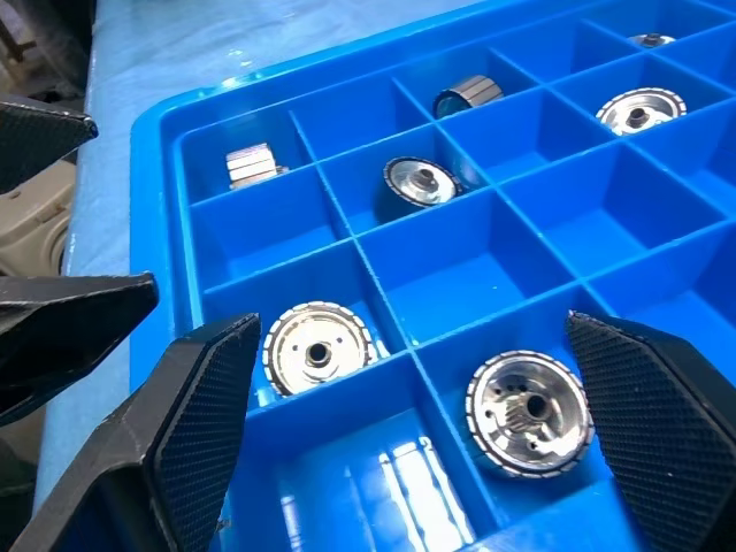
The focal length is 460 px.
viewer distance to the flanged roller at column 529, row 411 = 0.133 meters
